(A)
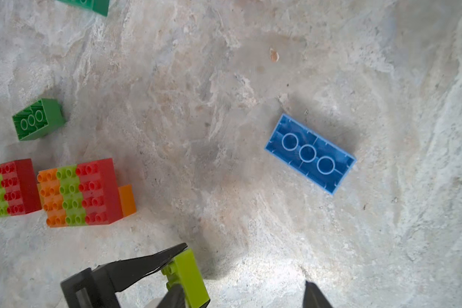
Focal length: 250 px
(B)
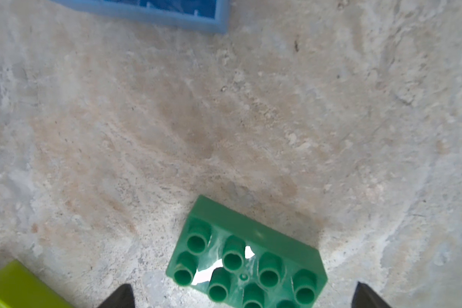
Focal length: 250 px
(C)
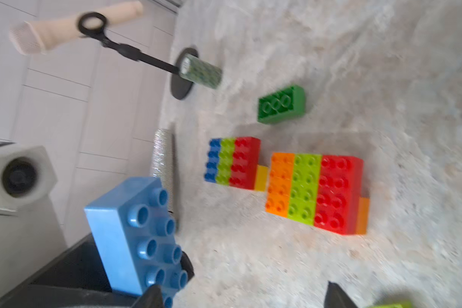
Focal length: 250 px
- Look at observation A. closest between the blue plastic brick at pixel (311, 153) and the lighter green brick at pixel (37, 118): The blue plastic brick.
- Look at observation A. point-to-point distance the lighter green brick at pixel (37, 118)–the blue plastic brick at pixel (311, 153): 334 mm.
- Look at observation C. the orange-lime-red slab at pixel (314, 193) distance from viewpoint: 253 mm.
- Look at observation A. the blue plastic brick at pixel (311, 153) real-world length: 65 mm.
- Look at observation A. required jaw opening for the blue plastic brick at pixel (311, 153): 32 mm.
